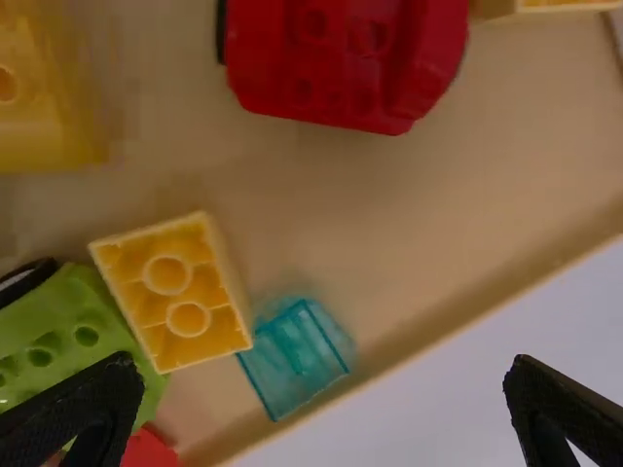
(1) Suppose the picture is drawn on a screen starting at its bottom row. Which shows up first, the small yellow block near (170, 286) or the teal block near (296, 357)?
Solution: the teal block
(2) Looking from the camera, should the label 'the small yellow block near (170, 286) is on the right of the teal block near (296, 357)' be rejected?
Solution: yes
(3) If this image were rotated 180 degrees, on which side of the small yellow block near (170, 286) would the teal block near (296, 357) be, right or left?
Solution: left
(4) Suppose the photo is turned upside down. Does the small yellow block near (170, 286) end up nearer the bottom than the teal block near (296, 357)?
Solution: yes
